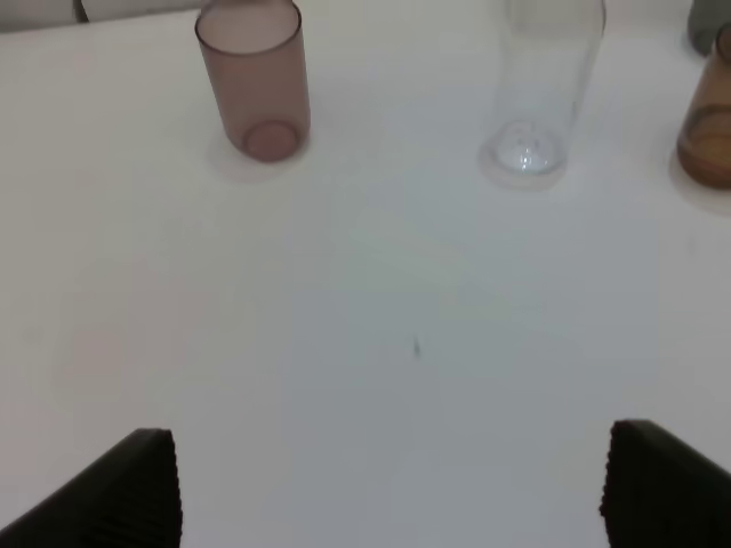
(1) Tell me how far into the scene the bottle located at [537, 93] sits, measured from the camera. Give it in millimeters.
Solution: 464
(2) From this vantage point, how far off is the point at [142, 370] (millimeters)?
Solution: 399
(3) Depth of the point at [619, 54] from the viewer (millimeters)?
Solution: 573
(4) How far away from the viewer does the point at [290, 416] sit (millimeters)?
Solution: 378
